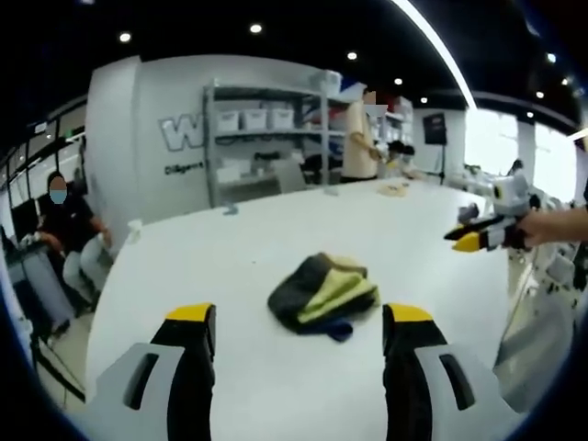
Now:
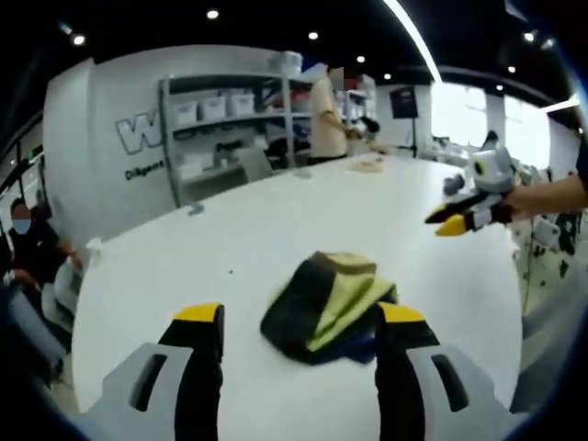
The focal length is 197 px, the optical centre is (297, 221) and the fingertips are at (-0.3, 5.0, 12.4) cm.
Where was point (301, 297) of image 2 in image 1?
[300, 282]
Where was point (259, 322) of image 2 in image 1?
[268, 297]
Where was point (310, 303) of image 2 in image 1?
[306, 287]
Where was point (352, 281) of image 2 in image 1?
[342, 276]
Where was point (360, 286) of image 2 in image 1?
[347, 281]
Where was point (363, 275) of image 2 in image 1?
[351, 273]
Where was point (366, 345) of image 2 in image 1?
[342, 327]
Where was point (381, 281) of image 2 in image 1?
[367, 282]
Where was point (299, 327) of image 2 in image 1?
[295, 303]
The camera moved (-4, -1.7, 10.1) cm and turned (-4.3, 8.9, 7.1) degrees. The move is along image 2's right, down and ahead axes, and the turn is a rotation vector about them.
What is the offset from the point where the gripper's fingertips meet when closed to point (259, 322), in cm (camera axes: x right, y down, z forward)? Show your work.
Match in image 1: (268, 297)
Lens distortion: too large to triangulate
Depth by eye ≈ 27.9 cm
Right of the camera ≈ -6.1 cm
Down from the camera ≈ 16.0 cm
Offset = (right, down, depth) - fingertips = (-6.1, 16.0, 27.9) - (-0.3, 5.0, 12.4) = (-5.8, 11.0, 15.5) cm
Between the fingers? no
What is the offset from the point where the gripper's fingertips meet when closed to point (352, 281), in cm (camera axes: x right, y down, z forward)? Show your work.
Match in image 1: (342, 276)
Lens distortion: small
Without the rotation = (342, 276) rotated by (4.3, -8.9, -7.1) degrees = (315, 255)
Shift in x = 315 - 352 = -37 px
Pixels from centre = 315 - 297 = 18 px
Depth = (focal length * move right - pixels from centre * move ahead) / shift = (197 * (-4) - 18 * 10.1) / (-37) = (-788 - 181.8) / (-37) = -969.8 / (-37) = 26.2 cm
Right of the camera ≈ 7.7 cm
Down from the camera ≈ 8.5 cm
Offset = (right, down, depth) - fingertips = (7.7, 8.5, 26.2) - (-0.3, 5.0, 12.4) = (8.0, 3.5, 13.8) cm
Between the fingers? no
